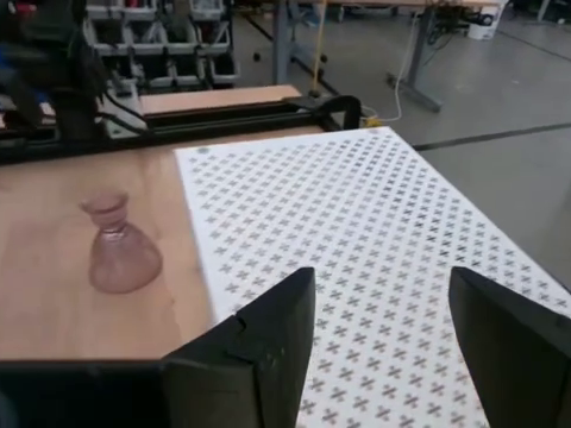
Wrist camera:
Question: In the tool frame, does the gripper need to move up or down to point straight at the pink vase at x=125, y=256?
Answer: down

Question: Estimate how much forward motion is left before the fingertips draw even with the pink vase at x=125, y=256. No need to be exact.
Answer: 232 mm

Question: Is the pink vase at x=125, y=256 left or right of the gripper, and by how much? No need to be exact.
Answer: 219 mm to the left

